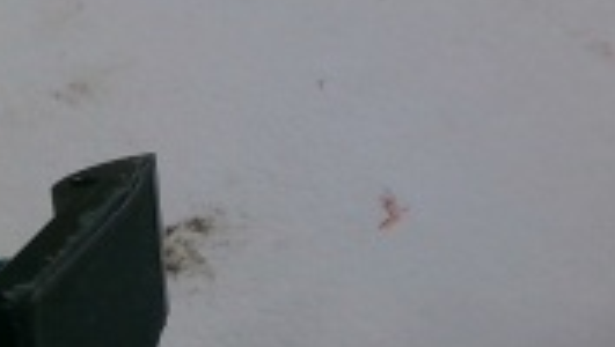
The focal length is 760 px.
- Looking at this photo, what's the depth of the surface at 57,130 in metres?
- 0.228 meters
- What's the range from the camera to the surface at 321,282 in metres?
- 0.185 meters
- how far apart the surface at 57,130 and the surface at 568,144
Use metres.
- 0.149 meters
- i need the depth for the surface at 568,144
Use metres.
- 0.207 meters
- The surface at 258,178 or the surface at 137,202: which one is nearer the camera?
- The surface at 137,202
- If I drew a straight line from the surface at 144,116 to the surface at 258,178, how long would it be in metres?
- 0.045 meters
